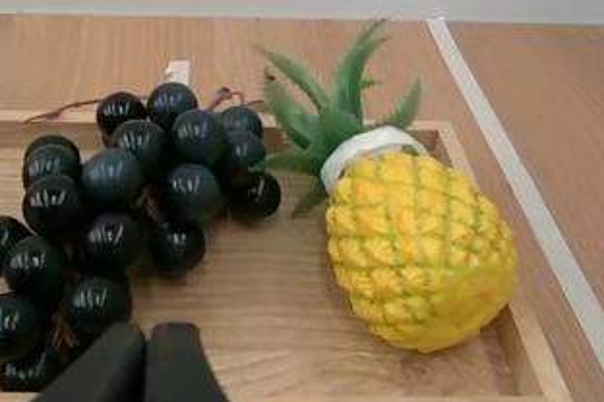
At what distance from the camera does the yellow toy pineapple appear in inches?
9 inches
